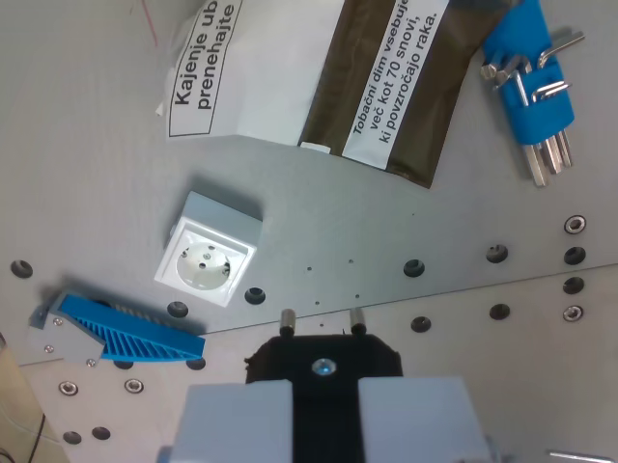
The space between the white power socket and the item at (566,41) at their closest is 228 mm.
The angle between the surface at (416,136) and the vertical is 78 deg.
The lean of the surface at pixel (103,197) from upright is 90 deg.
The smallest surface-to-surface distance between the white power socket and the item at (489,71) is 191 mm.
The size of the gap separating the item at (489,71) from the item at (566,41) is 29 mm.
